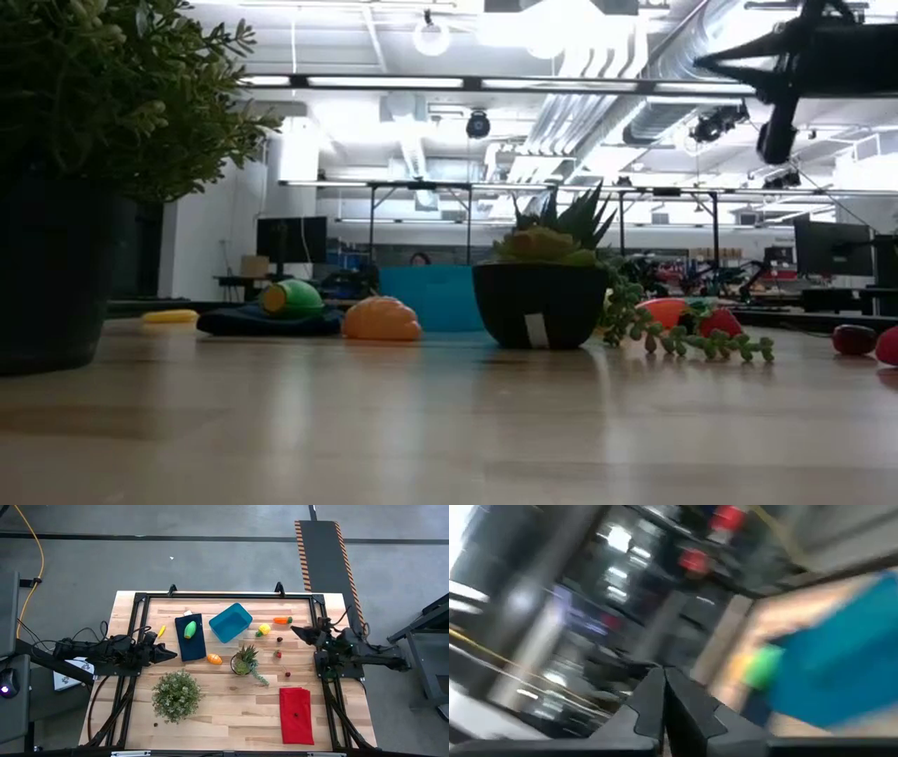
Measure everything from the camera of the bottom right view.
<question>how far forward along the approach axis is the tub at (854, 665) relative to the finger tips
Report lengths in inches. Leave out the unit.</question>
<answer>9.4</answer>
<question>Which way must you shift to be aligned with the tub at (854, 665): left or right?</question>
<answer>right</answer>
